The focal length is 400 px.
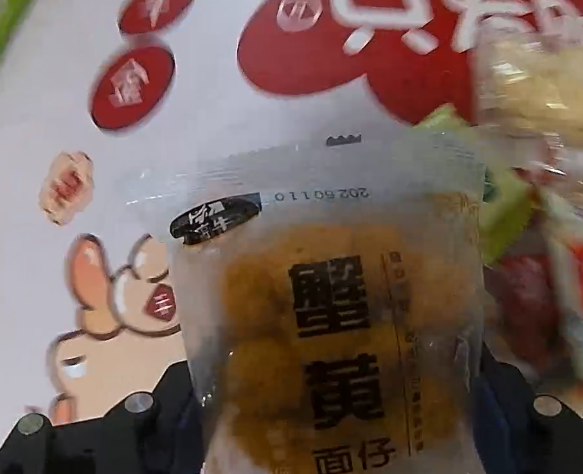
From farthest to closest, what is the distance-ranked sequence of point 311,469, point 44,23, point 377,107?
1. point 44,23
2. point 377,107
3. point 311,469

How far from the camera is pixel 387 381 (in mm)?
92

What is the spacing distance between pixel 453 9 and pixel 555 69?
80 mm

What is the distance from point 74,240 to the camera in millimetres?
181

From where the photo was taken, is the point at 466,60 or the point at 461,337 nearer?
the point at 461,337

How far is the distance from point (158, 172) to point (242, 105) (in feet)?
0.174

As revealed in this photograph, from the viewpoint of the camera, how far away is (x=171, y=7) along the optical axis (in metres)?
0.217

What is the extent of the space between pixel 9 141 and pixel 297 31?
19.5 centimetres

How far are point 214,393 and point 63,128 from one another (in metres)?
0.187

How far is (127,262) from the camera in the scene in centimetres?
17.5

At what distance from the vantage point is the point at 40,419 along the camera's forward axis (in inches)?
2.90

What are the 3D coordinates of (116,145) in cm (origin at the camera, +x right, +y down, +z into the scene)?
(-9.4, -4.7, 19.2)

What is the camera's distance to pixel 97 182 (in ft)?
0.615

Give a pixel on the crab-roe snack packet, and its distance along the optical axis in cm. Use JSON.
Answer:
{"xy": [322, 337], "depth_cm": 9.3}

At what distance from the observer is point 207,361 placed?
9.5 centimetres

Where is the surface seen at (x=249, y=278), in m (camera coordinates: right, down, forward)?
(-0.011, 0.010, 0.098)

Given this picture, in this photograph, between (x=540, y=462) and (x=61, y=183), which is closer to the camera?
(x=540, y=462)

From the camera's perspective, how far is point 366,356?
3.64 inches
